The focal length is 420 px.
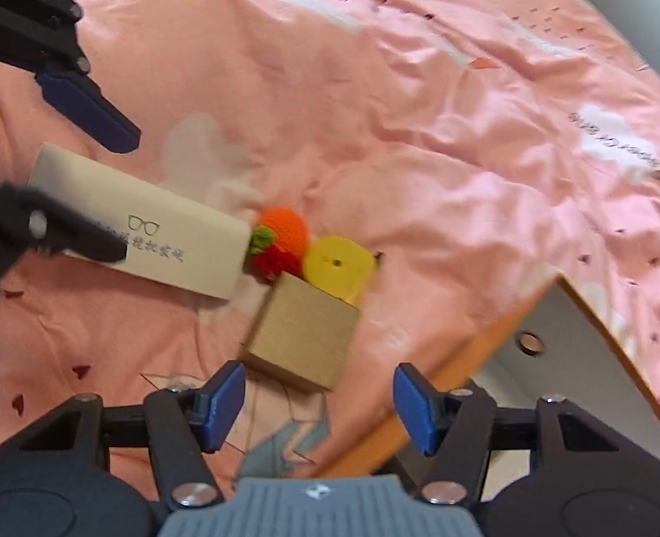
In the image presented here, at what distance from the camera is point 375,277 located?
1.081 feet

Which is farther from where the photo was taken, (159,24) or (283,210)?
(283,210)

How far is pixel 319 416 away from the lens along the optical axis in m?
0.28

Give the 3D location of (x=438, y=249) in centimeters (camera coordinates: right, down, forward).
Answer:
(8.8, -1.6, 34.0)

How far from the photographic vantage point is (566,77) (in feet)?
1.78

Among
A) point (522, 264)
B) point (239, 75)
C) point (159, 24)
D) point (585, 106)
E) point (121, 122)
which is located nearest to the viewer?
point (121, 122)

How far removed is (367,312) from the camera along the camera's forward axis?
0.32 m

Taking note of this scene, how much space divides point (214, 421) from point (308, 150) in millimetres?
292

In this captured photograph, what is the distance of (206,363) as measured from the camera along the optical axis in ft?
0.91

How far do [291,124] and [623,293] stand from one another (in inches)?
14.92

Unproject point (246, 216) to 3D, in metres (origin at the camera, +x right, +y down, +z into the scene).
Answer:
(-0.063, -0.039, 0.315)

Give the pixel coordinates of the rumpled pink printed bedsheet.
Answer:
(469, 127)

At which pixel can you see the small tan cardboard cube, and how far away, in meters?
(304,342), 0.261 meters

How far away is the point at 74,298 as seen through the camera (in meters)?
0.23

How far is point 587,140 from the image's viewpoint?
51.8 cm

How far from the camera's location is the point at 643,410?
233 millimetres

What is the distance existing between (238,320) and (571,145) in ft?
1.65

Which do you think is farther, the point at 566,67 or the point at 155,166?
the point at 566,67

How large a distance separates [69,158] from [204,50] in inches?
4.98
